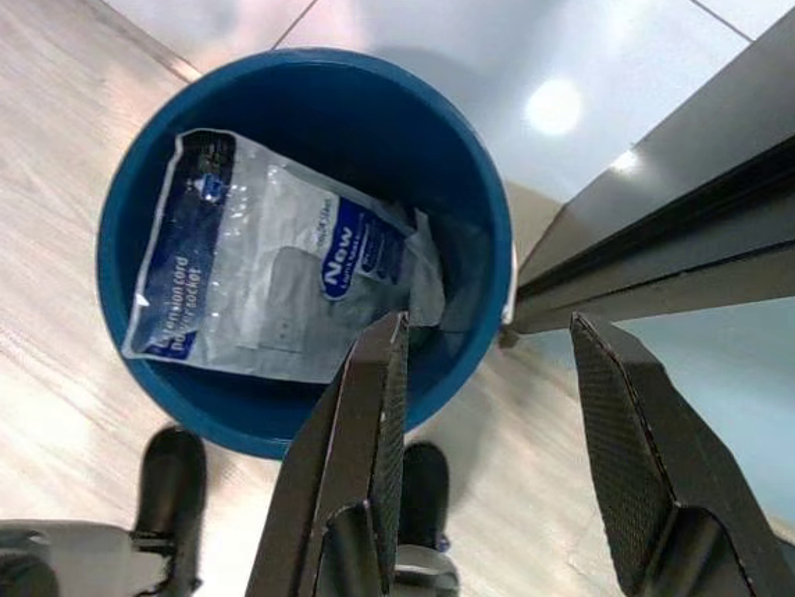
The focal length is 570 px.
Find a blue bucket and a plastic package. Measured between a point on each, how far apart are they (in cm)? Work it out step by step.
Blue bucket: at (343, 89), depth ≈ 45.8 cm
Plastic package: at (273, 262), depth ≈ 46.6 cm
Difference across the image ≈ 15.1 cm
Depth difference = 46.6 − 45.8 = 0.8 cm
Distance = √(difference across the image² + depth difference²) = √(15.1² + 0.8²) = 15.1 cm
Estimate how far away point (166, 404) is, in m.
0.392
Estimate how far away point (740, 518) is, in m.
0.066
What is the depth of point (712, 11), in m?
0.788
